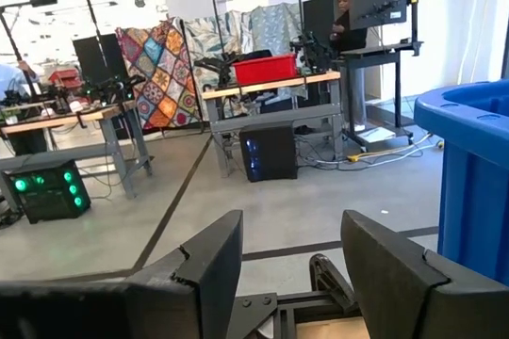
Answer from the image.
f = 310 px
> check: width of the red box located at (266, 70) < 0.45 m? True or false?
true
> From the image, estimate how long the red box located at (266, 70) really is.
0.52 m
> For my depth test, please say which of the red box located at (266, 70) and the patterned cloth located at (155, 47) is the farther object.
the patterned cloth
